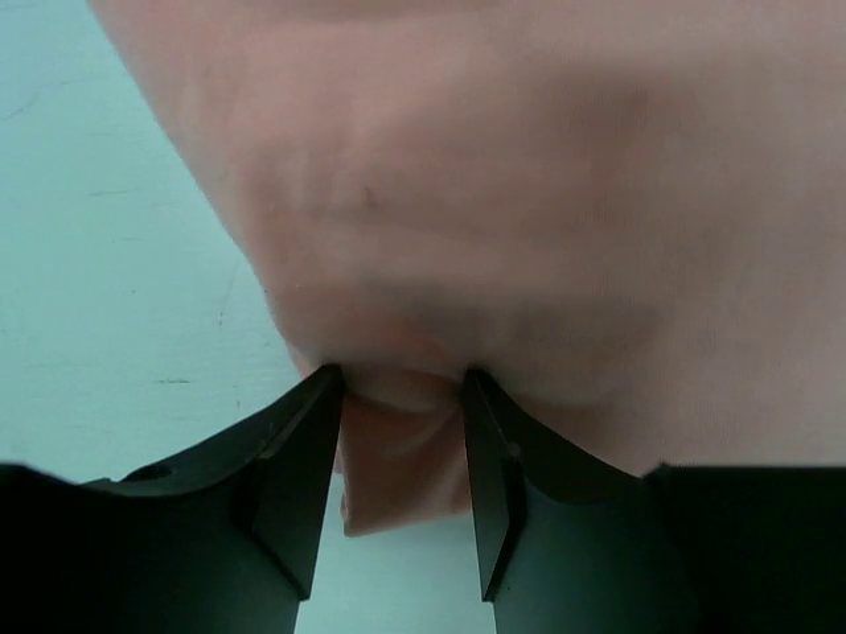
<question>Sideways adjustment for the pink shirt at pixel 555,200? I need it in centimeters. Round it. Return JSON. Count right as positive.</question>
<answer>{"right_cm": 4}</answer>
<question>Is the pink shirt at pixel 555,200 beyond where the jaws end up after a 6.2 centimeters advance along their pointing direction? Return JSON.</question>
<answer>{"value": false}</answer>
